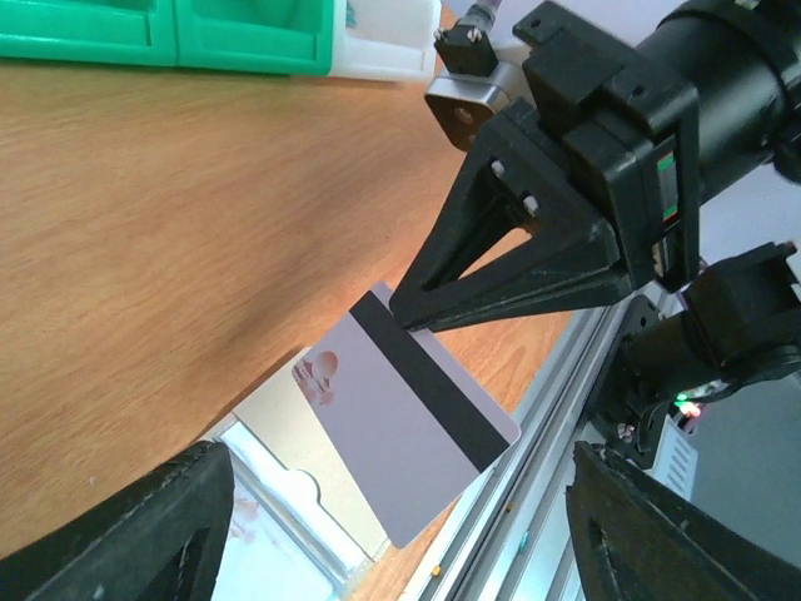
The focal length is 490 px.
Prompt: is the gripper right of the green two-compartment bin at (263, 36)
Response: Yes.

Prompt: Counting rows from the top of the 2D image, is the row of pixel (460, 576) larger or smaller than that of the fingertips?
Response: Larger.

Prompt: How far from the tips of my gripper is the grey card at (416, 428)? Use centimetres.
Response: 6.9cm.

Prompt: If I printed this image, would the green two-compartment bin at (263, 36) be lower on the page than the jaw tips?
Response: No.

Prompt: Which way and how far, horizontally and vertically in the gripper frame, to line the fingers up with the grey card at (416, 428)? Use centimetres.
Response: 0.5cm right and 3.9cm down.

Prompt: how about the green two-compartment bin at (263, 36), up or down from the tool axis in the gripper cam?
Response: Up.

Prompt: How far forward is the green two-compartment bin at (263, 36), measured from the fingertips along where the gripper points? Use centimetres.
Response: 31.1cm.

